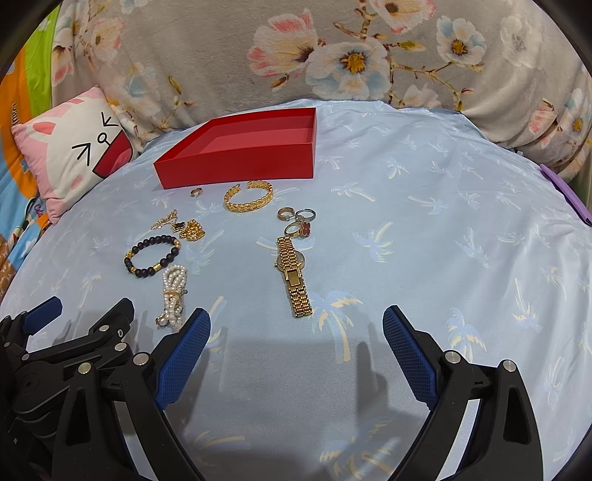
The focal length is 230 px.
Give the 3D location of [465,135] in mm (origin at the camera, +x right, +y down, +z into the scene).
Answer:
(440, -295, 425)

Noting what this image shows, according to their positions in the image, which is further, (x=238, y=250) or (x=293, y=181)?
(x=293, y=181)

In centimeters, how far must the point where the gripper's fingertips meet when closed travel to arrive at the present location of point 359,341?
4.4

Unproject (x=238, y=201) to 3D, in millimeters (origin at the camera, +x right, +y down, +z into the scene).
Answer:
(-70, -57, 264)

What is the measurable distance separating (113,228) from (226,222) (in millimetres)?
194

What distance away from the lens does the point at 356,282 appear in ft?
0.549

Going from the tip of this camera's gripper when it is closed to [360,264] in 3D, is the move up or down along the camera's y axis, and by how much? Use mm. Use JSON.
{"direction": "up", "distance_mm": 24}

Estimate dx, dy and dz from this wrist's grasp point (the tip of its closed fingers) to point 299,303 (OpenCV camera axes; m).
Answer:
(0.000, 0.001, 0.026)

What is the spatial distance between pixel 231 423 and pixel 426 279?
0.562 ft

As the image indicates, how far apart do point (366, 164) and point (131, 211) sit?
0.363m

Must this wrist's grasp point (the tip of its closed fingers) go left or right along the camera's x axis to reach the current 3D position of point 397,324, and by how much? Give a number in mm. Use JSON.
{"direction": "right", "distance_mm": 45}

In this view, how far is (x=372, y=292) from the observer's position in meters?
0.159

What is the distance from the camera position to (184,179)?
0.302 m

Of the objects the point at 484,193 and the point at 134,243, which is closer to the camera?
the point at 134,243

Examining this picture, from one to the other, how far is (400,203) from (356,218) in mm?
63

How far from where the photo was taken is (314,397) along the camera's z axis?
0.110 m

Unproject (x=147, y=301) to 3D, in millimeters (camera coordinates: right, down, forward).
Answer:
(-129, 45, 164)

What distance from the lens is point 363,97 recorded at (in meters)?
0.509

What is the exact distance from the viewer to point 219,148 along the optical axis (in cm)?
41.5

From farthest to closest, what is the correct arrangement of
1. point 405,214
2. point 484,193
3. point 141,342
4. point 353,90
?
1. point 353,90
2. point 484,193
3. point 405,214
4. point 141,342

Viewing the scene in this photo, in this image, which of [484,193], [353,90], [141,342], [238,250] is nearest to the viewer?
[141,342]

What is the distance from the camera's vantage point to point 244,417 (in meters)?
0.103

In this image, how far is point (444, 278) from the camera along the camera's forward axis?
0.523 feet

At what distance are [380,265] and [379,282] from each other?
1.7 centimetres

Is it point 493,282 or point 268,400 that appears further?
point 493,282

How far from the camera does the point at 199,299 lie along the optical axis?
0.165m

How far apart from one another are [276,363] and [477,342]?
142 mm
